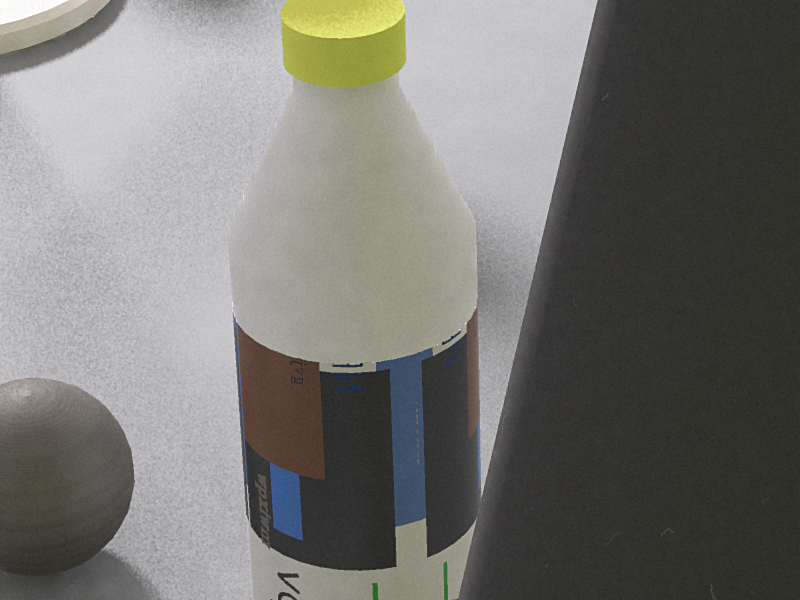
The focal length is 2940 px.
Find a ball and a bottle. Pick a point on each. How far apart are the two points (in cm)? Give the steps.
Ball: pixel (59, 476), depth ≈ 81.9 cm
Bottle: pixel (355, 328), depth ≈ 71.8 cm
Difference in the image plane ≈ 9.4 cm
Depth difference = 81.9 − 71.8 = 10.1 cm
Straight-line distance = √(difference in the image plane² + depth difference²) = √(9.4² + 10.1²) = 13.8 cm
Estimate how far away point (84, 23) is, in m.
1.17
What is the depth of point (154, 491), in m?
0.89
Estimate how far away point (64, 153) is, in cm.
107.5
